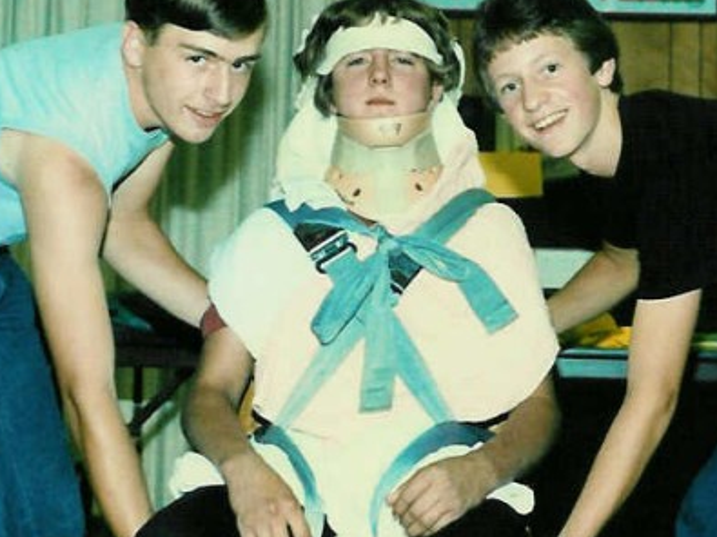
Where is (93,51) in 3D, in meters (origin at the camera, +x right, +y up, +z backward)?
(-0.42, 0.34, -2.08)

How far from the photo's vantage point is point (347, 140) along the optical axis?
2174 millimetres

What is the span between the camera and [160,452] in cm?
485

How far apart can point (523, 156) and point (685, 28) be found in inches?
67.6

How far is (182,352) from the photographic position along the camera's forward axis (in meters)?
3.01

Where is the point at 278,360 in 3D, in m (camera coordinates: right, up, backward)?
(-0.13, -0.15, -2.10)

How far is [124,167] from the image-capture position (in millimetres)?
2083

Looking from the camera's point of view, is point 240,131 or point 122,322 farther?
point 240,131

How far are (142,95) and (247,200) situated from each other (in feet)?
9.32

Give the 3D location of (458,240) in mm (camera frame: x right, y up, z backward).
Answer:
(161, 46, -2144)

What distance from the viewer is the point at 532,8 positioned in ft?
6.57

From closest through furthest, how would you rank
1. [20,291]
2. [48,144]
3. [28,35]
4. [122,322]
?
[48,144] < [20,291] < [122,322] < [28,35]

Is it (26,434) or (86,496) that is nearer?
(26,434)

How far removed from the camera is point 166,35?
1976 millimetres

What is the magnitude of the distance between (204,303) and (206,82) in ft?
1.56

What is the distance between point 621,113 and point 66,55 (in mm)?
871

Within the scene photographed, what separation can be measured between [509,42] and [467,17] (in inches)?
115

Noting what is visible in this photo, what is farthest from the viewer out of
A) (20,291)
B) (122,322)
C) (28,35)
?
(28,35)

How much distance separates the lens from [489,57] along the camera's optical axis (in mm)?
2038

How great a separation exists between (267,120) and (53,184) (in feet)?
9.90

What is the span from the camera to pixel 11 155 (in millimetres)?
2015

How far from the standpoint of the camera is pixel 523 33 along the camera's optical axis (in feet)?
6.57

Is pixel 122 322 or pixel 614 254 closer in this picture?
pixel 614 254
